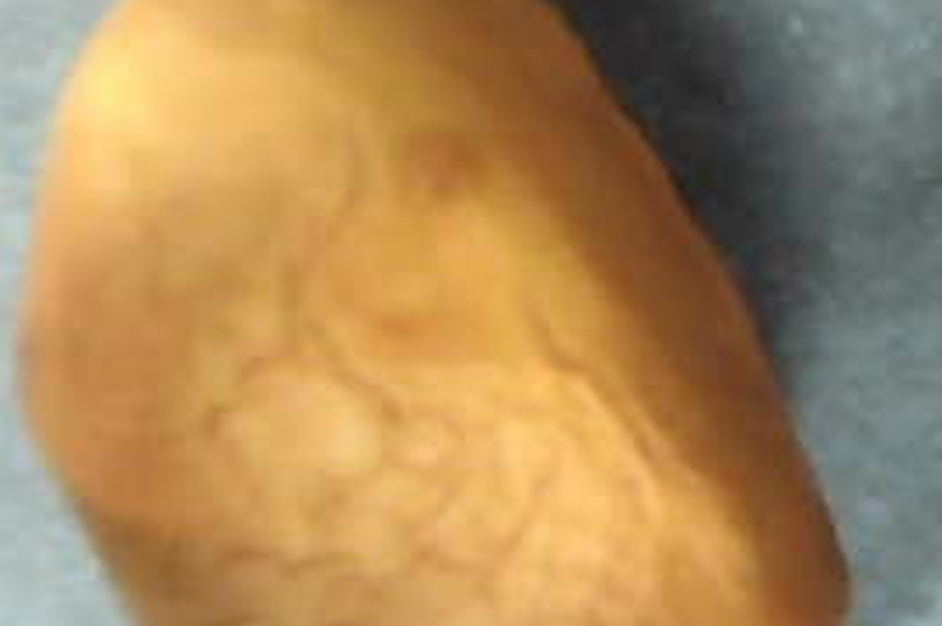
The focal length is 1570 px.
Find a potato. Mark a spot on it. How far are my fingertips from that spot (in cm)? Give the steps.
Where the fingertips would meet: at (464, 488), depth ≈ 13.4 cm
Potato: at (404, 396), depth ≈ 11.8 cm
Forward = object depth − fingertip depth = 11.8 − 13.4 = -1.6 cm
Right of the fingertips ≈ -0.4 cm
Down from the fingertips ≈ -1.0 cm
Straight-line distance = √(forward² + right² + down²) = √((-1.6)² + (-0.4)² + (-1.0)²) = 1.9 cm
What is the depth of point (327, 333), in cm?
11.8
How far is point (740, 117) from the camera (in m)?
0.159
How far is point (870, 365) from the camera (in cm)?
16.3
